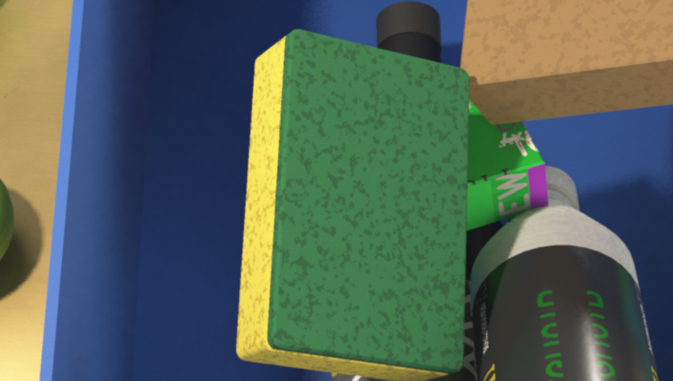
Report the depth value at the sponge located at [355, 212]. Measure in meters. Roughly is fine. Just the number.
0.52
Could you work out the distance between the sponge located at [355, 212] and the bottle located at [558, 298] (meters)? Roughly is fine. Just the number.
0.08
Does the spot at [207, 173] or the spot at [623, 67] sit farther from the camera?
spot at [207, 173]
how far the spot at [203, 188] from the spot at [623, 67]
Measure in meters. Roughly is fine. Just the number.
0.24
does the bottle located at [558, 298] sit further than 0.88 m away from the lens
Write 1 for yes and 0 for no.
0
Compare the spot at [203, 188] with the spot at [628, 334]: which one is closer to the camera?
spot at [628, 334]
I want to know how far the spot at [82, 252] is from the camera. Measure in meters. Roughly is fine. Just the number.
0.55
